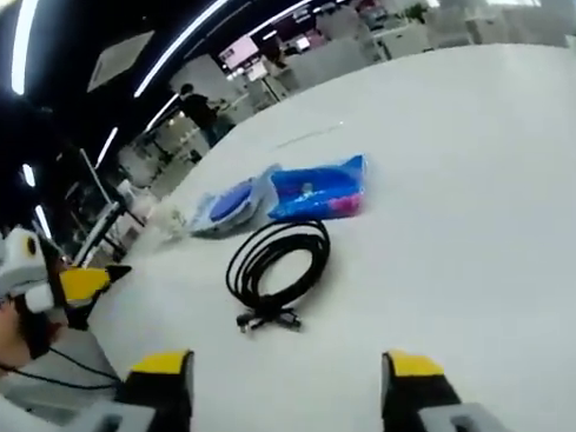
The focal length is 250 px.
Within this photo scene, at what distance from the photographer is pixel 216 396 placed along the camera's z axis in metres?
0.17

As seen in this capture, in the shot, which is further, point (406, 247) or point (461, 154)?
point (461, 154)

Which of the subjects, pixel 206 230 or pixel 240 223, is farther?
pixel 206 230

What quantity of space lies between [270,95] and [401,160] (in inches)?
147.11

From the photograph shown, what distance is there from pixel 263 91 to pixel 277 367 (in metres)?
3.91

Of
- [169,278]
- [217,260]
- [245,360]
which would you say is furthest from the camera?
[169,278]

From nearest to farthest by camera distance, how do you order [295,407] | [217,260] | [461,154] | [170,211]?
1. [295,407]
2. [461,154]
3. [217,260]
4. [170,211]

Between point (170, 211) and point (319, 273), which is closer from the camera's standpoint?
point (319, 273)

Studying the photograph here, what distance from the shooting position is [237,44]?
117.88 inches

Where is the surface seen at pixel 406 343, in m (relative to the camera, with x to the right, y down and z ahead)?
(0.080, 0.082, 0.134)

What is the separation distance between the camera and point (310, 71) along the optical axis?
1.27 m

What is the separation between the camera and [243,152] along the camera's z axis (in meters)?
0.72

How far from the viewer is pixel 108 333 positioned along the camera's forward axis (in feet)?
1.27

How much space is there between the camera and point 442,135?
27.5 cm

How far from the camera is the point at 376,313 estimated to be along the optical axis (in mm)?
164

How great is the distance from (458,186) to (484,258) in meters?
0.09

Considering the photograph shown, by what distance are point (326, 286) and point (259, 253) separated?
98 mm

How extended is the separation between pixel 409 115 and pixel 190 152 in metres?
5.03

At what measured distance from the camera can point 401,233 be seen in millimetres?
205

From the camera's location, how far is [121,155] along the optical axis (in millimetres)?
4792

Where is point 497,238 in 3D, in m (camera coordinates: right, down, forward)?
(0.168, 0.011, 0.144)

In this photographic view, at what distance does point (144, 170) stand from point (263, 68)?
371.8 cm

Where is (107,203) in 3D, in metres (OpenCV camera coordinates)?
(-0.621, -0.065, 0.688)
